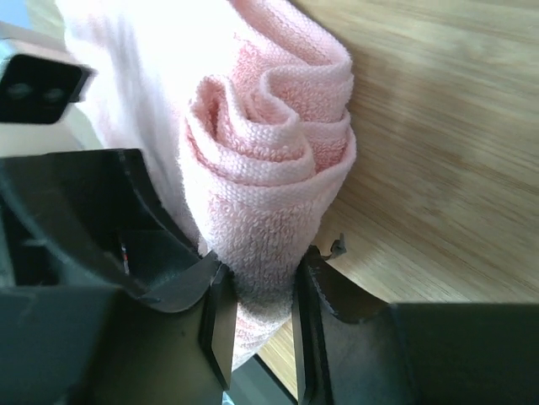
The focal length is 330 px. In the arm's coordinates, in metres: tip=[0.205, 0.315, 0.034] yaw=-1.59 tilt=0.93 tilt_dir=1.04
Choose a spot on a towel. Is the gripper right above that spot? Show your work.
Towel: pixel (269, 135)
Going straight down, the gripper lands at: (302, 224)
Error right in the image ≈ 0.024 m, after correcting for the viewing angle (in raw pixels, the point is left of the landing spot)
Error up in the image ≈ 0.056 m
Image right, in the arm's axes = (cos(yaw), sin(yaw)) = (cos(-1.59), sin(-1.59)) = (-0.019, -1.000)
Image up, in the arm's axes = (-sin(yaw), cos(yaw)) = (1.000, -0.019)
Move = error right × image right + error up × image up = 0.024 × (-0.019, -1.000) + 0.056 × (1.000, -0.019) = (0.056, -0.025) m
Target = tip + move = (0.205, 0.315) + (0.056, -0.025) = (0.261, 0.290) m
Distance to move = √(0.056² + (-0.025)²) = 0.061 m
Lined up (within 0.02 m)? 0.061 ≥ 0.02, so no
